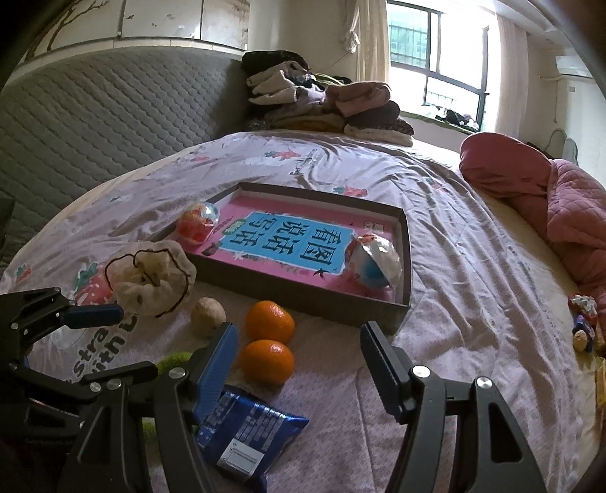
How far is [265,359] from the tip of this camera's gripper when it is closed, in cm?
4.2

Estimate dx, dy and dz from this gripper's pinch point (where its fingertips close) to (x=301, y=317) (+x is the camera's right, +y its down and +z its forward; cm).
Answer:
(0.0, 1.2, 8.4)

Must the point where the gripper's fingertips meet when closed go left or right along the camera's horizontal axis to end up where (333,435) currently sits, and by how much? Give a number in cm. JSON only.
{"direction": "right", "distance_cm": 2.2}

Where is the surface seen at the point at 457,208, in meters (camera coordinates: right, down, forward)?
(0.357, -0.129, 0.432)

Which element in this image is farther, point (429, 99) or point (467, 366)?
point (429, 99)

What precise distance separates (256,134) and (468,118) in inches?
117.75

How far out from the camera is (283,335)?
0.173 m

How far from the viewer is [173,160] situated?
0.662 meters

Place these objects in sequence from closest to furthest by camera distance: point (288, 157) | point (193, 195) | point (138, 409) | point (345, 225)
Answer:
point (138, 409), point (345, 225), point (193, 195), point (288, 157)

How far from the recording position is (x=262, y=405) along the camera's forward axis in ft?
0.428

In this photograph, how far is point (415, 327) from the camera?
199 mm

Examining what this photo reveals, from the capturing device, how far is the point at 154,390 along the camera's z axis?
61 mm

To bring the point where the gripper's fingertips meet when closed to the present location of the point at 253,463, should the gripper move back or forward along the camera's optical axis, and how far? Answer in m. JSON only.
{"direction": "back", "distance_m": 0.030}

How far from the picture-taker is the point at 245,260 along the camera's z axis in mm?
270

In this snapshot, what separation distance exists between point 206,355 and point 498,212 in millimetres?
730

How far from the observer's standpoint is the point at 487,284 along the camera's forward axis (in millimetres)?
245

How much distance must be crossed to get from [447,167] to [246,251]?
77.9 centimetres

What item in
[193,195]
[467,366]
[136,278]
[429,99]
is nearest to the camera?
[467,366]

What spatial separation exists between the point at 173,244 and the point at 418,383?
0.234 m

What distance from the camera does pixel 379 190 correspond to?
47.1 centimetres

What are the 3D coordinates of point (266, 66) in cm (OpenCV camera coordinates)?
(-21.7, -125.3, 106.0)

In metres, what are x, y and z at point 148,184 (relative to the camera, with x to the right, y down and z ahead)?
(-0.397, -0.212, 0.485)

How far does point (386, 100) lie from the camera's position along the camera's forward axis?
3.075 feet

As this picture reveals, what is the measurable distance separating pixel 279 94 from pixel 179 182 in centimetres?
97.5

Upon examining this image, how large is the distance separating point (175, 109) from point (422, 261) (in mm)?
1095

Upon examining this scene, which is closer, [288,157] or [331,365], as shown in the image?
[331,365]

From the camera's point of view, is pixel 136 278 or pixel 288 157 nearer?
pixel 136 278
